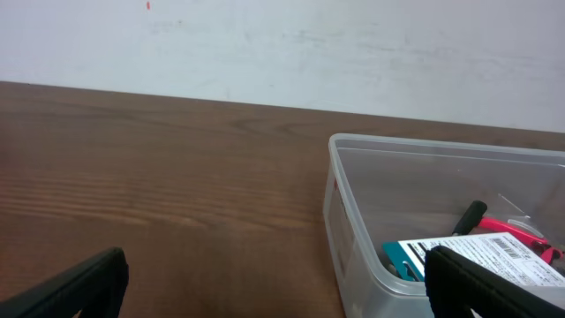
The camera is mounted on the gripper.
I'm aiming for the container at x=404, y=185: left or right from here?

right

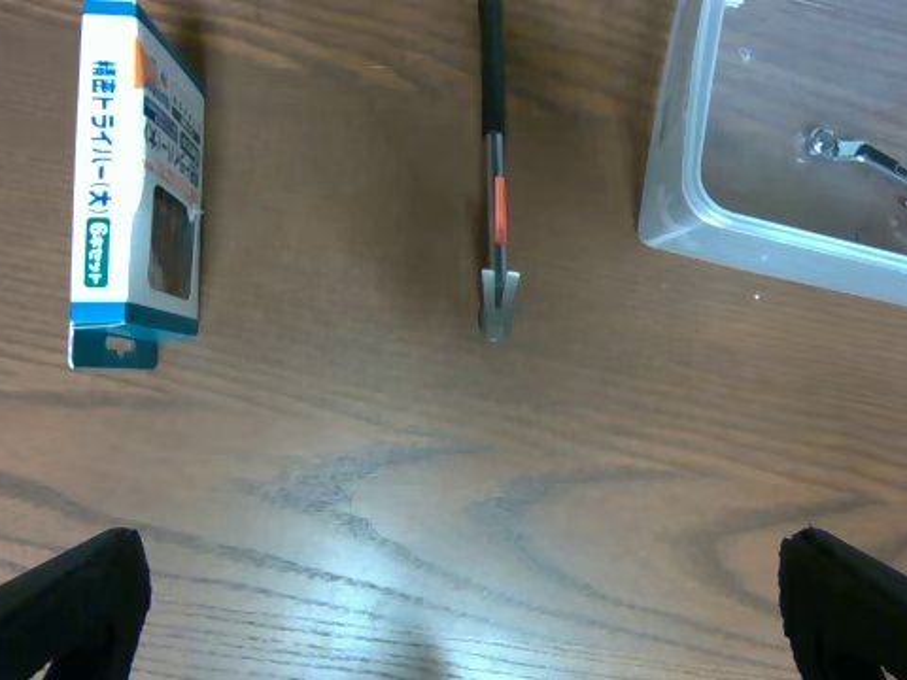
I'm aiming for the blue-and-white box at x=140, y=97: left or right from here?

left

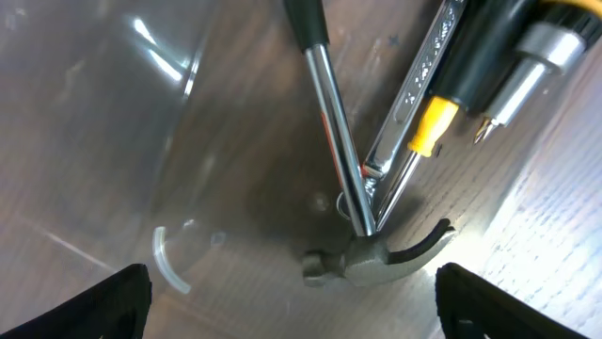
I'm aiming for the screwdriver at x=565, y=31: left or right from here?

right

